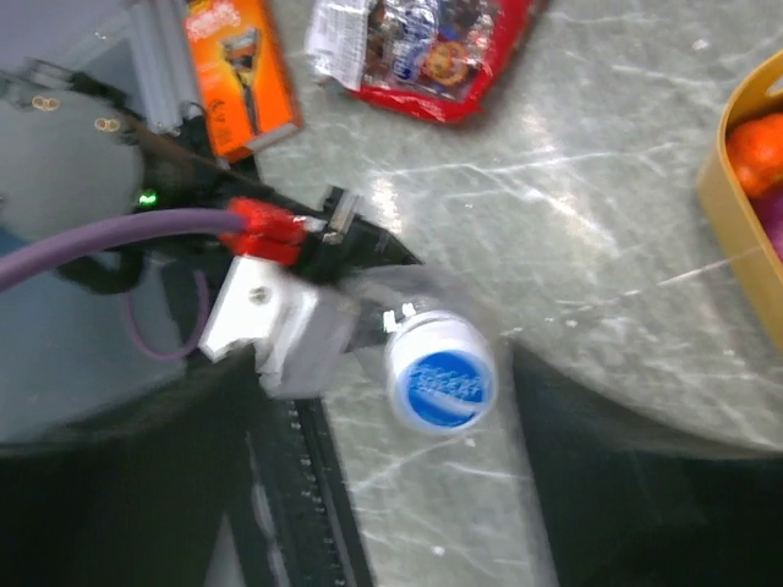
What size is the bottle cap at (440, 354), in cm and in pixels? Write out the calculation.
Actual size ≈ 3.7 cm
Edges: (437, 310), (446, 433)
Size in pixels = √((446 − 437)² + (433 − 310)²) = 123 px
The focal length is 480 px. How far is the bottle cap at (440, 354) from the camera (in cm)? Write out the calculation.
Distance from the camera = focal length × actual size ÷ size in pixels = 480 × 3.7 ÷ 123 = 14.4 cm
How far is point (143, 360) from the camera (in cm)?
57.2
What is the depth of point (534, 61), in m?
0.445
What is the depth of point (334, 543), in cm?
48.3
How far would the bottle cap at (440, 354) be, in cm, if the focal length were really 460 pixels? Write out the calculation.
Distance from the camera = focal length × actual size ÷ size in pixels = 460 × 3.7 ÷ 123 = 13.8 cm
